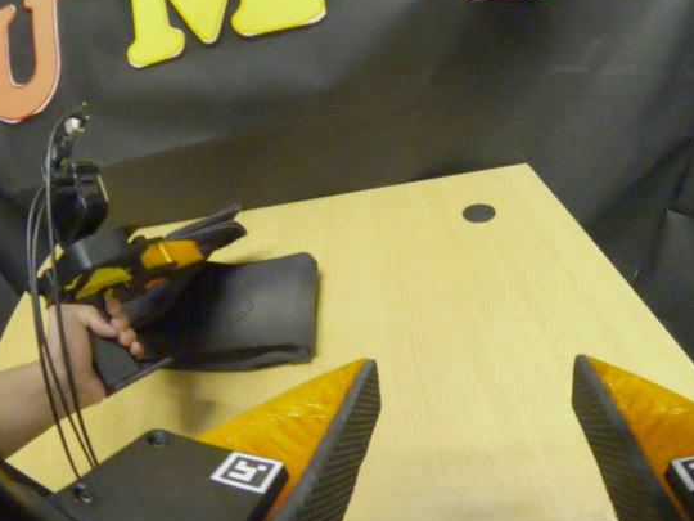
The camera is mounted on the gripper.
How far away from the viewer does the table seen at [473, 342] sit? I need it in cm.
Estimated at 37.4 cm.
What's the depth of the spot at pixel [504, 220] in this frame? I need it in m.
Maybe 0.519 m.
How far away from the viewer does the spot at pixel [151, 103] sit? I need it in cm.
Its depth is about 63.5 cm.
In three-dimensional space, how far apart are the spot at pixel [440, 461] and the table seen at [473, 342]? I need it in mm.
Straight line: 139 mm.
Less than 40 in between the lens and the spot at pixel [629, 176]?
Yes
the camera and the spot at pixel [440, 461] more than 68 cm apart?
No
